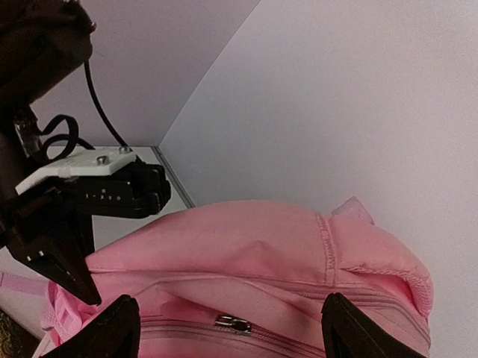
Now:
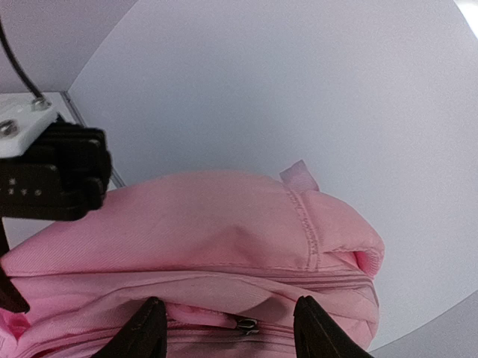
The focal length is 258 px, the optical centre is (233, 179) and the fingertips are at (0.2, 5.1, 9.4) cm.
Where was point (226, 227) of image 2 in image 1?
[251, 241]
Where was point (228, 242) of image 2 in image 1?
[252, 254]
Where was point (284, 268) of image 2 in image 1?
[304, 282]
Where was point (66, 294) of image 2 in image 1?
[126, 287]
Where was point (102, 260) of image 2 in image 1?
[155, 261]
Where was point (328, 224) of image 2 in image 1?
[350, 244]
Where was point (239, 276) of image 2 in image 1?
[255, 283]
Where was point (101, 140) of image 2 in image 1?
[160, 171]
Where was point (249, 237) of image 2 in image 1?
[272, 251]
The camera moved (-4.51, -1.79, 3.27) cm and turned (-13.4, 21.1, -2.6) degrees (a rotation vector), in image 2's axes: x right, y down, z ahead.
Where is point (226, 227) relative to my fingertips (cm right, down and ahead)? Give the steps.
Match in image 1: (251, 241)
Lens distortion: small
Corrected for the turn = (251, 241) rotated by (13.4, -21.1, 2.6) degrees = (152, 179)
Parallax in x = 152 - 226 = -74 px
Pixels from centre = 152 - 233 = -81 px
Depth = (focal length · move right - pixels from centre · move ahead) / parallax = (258 · (-4.51) - (-81) · 3.27) / (-74) = (-1163.58 - (-264.87)) / (-74) = -898.71 / (-74) = 12.1 cm
Right of the camera = (x - centre x) · depth / focal length = (226 - 233) · 12.1 / 258 = -0.3 cm
Down from the camera = (y - centre y) · depth / focal length = (227 - 179) · 12.1 / 258 = 2.3 cm
Offset = (right, down, depth) - fingertips = (-0.3, 2.3, 12.1) - (0.2, 5.1, 9.4) = (-0.5, -2.8, 2.7) cm
Would closing now pinch that exact spot? no
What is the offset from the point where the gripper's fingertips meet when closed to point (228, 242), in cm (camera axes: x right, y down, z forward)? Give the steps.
Match in image 1: (252, 254)
Lens distortion: small
Corrected for the turn = (252, 254) rotated by (13.4, -21.1, 2.6) degrees = (153, 191)
Parallax in x = 153 - 228 = -75 px
Pixels from centre = 153 - 233 = -80 px
Depth = (focal length · move right - pixels from centre · move ahead) / parallax = (258 · (-4.51) - (-80) · 3.27) / (-75) = (-1163.58 - (-261.6)) / (-75) = -901.98 / (-75) = 12.0 cm
Right of the camera = (x - centre x) · depth / focal length = (228 - 233) · 12.0 / 258 = -0.2 cm
Down from the camera = (y - centre y) · depth / focal length = (242 - 179) · 12.0 / 258 = 2.9 cm
Offset = (right, down, depth) - fingertips = (-0.2, 2.9, 12.0) - (0.2, 5.1, 9.4) = (-0.4, -2.2, 2.6) cm
Would closing now pinch that exact spot? no
